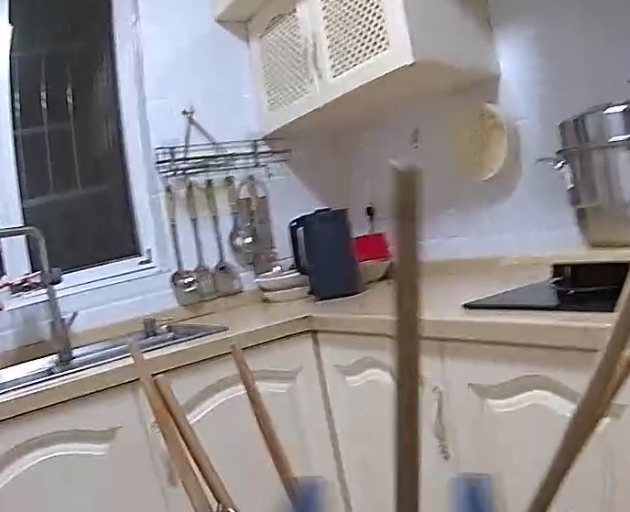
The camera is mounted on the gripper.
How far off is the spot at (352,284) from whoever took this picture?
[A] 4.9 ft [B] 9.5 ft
[A]
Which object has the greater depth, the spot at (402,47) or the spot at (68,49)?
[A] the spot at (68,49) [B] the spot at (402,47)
[A]
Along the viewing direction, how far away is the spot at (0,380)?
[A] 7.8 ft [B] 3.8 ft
[B]
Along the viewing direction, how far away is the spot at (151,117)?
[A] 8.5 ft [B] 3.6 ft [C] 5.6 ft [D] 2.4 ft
[C]
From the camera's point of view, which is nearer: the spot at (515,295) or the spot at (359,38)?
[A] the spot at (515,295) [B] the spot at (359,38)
[A]
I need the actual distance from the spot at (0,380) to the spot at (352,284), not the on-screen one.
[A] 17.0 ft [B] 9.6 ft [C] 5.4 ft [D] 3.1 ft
[D]
